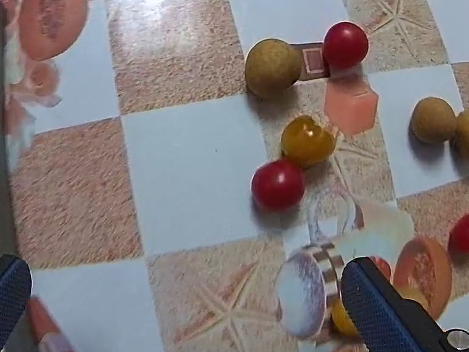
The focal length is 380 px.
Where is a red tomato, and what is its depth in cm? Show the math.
Position in the image: (279, 181)
Opposite edges: (252, 193), (303, 178)
Apparent size = sqrt((303 - 252)**2 + (193 - 178)**2) = 53 px
Actual size ~ 2.3 cm
Distance from the camera = focal length * actual size / apparent size = 380 * 2.3 / 53 = 16.5 cm
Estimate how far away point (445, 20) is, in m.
0.182
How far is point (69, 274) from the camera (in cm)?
16.6
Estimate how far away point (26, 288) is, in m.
0.105
